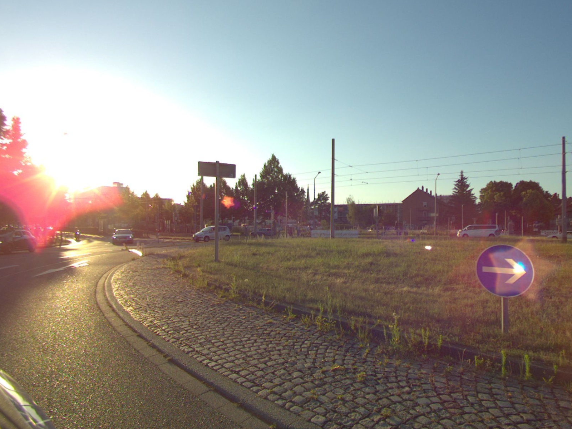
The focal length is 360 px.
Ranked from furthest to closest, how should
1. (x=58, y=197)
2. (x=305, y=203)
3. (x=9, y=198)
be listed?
(x=305, y=203)
(x=58, y=197)
(x=9, y=198)

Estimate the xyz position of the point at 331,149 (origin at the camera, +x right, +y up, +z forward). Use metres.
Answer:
(3.95, 5.39, 30.54)

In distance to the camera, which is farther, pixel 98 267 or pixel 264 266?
pixel 98 267

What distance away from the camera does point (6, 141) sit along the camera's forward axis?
2963 cm

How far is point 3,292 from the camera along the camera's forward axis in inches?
318

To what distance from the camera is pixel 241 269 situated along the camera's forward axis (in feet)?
29.9

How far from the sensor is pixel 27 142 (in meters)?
31.7

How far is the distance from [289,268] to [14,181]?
28820 millimetres

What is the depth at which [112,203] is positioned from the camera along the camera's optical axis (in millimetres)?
70686

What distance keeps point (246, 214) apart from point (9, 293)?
69470mm

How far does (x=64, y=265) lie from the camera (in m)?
14.3

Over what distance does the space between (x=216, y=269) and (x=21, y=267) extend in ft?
29.6

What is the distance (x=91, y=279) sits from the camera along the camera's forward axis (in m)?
10.0

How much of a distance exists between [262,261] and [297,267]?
258cm

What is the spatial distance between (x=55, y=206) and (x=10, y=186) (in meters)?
19.5

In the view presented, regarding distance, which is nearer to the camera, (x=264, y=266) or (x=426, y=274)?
(x=426, y=274)

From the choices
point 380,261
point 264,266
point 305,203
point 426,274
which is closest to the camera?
point 426,274

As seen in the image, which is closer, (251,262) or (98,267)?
(251,262)

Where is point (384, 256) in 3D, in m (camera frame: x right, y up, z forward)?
(3.31, -1.37, 11.86)

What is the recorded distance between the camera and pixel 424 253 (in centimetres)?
1292

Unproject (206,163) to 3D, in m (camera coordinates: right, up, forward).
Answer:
(-2.51, 1.57, 11.44)

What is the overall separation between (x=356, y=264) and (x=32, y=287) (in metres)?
7.98

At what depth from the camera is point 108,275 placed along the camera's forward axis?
10.7 meters
